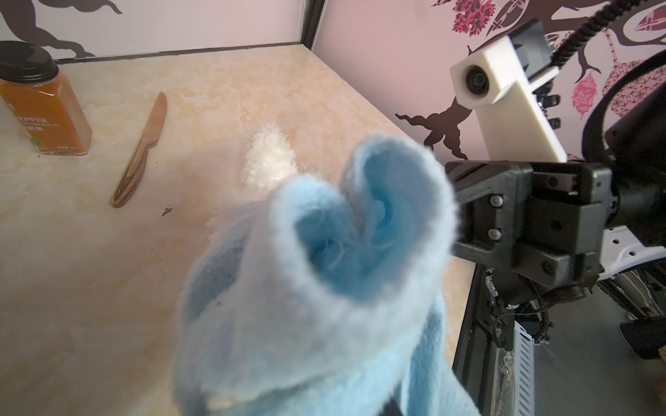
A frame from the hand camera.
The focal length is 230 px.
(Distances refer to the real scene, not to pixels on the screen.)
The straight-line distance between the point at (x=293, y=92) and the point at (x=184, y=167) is 0.317 m.
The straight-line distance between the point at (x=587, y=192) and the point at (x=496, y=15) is 0.572 m.
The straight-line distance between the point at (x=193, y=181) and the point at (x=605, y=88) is 0.775 m.
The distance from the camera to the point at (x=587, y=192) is 0.125 m.
